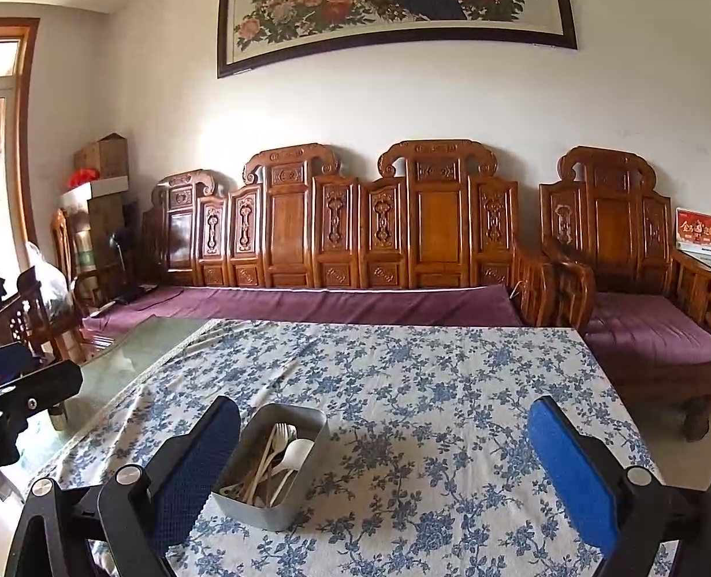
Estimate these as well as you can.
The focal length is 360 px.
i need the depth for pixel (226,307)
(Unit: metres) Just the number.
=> 1.486
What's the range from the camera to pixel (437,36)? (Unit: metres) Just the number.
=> 1.290
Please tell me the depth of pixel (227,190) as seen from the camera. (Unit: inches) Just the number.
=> 71.1
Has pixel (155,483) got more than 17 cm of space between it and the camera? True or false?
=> False
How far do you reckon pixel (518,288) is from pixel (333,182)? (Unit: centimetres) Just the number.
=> 93.9
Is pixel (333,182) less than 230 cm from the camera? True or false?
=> True
